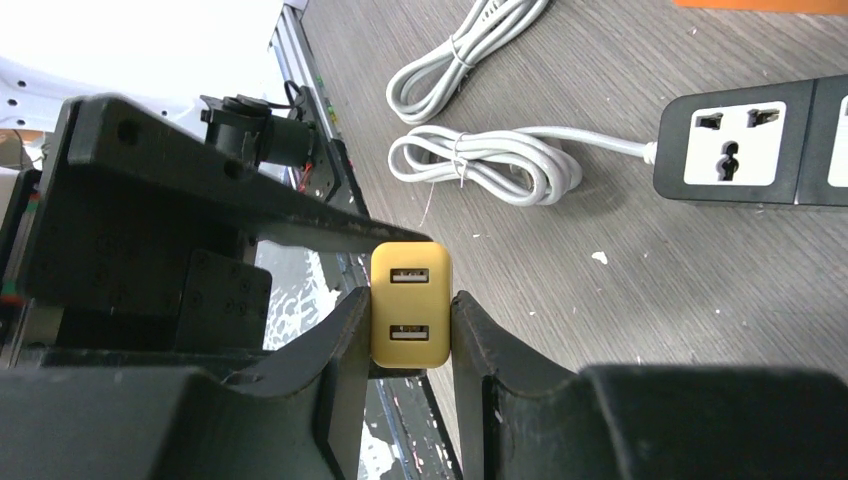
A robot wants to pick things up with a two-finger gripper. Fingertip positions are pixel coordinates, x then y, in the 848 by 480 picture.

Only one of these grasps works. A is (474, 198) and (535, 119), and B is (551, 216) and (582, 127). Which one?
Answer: A

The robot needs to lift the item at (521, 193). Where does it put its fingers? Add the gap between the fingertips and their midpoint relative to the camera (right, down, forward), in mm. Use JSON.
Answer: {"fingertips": [[474, 198], [490, 124]], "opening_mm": 56, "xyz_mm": [48, -63, 326]}

